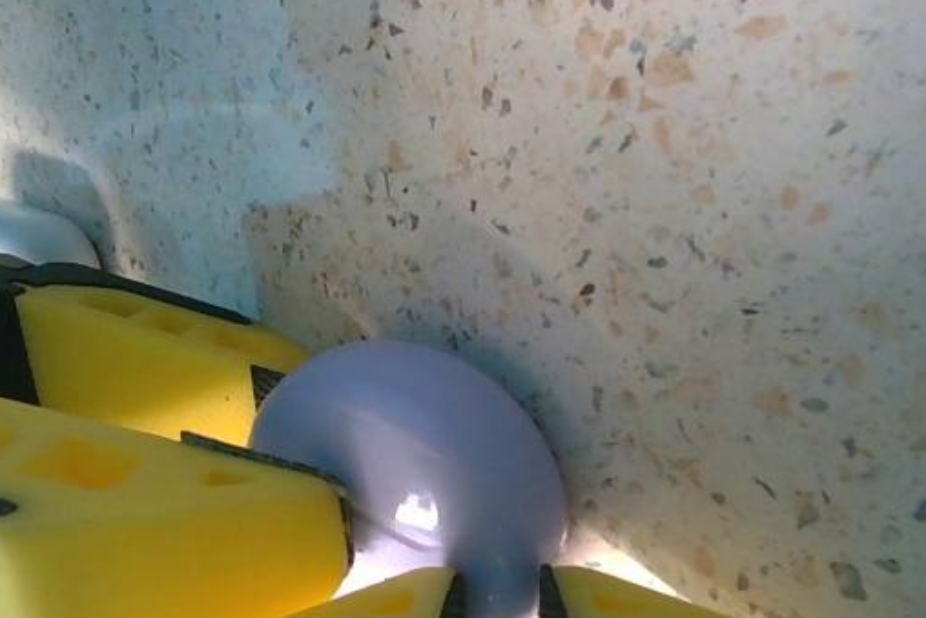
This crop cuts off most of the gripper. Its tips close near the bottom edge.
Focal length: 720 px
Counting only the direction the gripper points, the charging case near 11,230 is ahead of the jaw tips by 0.096 m.
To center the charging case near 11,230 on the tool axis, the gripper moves 0.117 m to the left and 0.019 m up.
